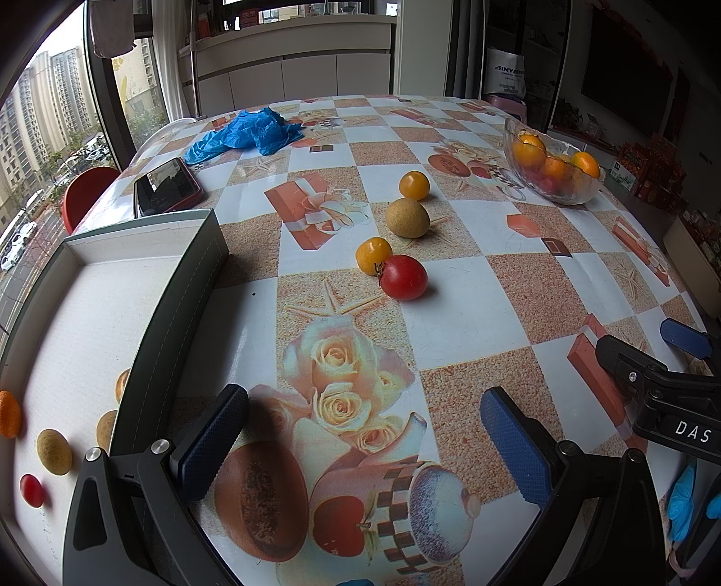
width across the red cherry tomato at [404, 279] = 2.3 centimeters.
the blue plastic bag at [264, 129] range from camera = 25.9 centimeters.
the red cherry tomato at [404, 279] to the blue plastic bag at [264, 129] straight line = 26.9 centimeters.
